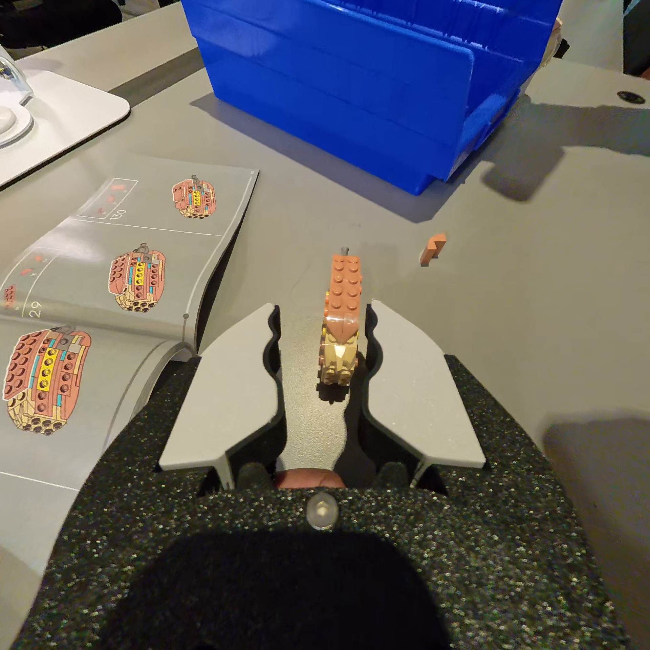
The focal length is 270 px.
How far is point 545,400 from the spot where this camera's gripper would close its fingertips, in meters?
0.149

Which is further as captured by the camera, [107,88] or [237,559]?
[107,88]

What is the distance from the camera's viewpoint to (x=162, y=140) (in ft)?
0.892

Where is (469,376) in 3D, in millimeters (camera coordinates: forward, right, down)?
(84, 45, 16)

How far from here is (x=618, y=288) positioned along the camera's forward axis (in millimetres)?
210

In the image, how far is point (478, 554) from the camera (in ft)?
0.146

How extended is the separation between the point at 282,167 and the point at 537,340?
0.257 metres

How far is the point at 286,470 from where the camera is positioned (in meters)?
0.143

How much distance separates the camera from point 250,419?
0.071m

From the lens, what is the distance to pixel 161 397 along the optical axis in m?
0.077

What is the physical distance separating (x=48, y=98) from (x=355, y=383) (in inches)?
17.20

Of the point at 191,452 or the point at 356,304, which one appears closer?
the point at 191,452

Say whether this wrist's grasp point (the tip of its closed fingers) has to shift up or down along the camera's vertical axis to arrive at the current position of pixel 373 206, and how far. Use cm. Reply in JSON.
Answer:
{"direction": "up", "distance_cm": 9.6}

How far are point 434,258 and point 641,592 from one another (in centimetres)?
20.7

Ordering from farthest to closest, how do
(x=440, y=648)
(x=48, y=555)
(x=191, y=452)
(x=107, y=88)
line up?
(x=107, y=88), (x=48, y=555), (x=191, y=452), (x=440, y=648)

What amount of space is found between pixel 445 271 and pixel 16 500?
270mm

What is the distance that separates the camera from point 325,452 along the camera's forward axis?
0.485ft

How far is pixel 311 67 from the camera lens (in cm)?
21.7

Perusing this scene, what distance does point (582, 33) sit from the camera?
26.56 inches

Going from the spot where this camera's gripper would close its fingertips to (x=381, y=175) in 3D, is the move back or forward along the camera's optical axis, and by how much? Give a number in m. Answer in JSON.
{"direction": "forward", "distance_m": 0.111}

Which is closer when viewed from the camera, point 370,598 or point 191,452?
point 370,598

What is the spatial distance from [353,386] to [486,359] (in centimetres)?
9.0

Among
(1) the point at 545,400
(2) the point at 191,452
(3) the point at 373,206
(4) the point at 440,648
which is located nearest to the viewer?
(4) the point at 440,648

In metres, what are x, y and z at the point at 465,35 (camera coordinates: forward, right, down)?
(0.290, 0.149, -0.308)

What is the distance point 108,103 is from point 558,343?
47.4 cm

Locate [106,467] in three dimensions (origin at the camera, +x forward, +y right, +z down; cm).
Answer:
(6.1, -4.9, 3.2)

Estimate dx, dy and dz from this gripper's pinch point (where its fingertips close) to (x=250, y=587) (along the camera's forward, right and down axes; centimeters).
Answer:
(-10.3, -1.0, 4.9)
